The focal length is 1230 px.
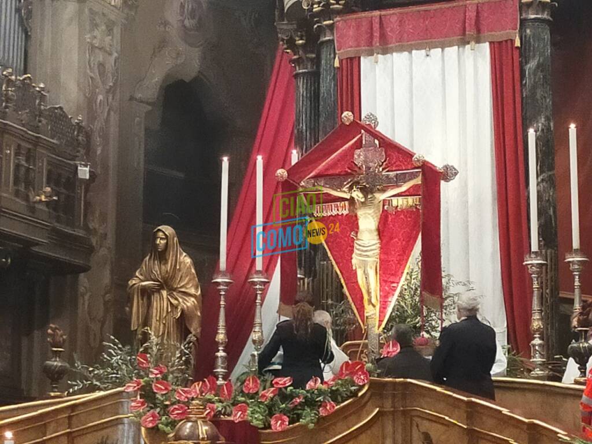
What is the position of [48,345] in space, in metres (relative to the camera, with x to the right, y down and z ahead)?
(-2.35, 1.17, 11.71)

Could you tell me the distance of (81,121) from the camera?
12211 millimetres

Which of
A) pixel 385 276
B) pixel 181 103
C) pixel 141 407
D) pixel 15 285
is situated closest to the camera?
pixel 141 407

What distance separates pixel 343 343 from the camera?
10609mm

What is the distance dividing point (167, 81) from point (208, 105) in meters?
0.63

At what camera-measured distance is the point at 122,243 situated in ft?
41.8

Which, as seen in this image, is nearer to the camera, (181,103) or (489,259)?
(489,259)

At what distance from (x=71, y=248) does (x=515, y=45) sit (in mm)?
4571

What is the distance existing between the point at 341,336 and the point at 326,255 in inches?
32.7

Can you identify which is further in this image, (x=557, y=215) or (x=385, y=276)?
(x=557, y=215)

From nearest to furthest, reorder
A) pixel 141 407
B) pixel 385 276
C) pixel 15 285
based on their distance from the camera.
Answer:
pixel 141 407 < pixel 385 276 < pixel 15 285

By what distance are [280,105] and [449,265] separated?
9.19ft

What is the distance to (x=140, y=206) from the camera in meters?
13.0

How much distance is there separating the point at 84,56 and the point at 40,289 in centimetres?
244

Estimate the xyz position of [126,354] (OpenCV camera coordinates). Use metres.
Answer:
(-1.50, 1.17, 10.90)

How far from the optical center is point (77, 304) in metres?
12.1

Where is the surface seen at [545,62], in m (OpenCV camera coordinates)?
(2.18, -1.40, 10.77)

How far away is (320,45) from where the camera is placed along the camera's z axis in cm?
1177

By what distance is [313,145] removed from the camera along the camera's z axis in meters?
11.7

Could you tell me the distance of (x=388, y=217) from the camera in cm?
984

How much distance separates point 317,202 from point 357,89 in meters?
1.95

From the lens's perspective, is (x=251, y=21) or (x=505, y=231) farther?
(x=251, y=21)

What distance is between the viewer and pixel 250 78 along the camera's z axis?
555 inches
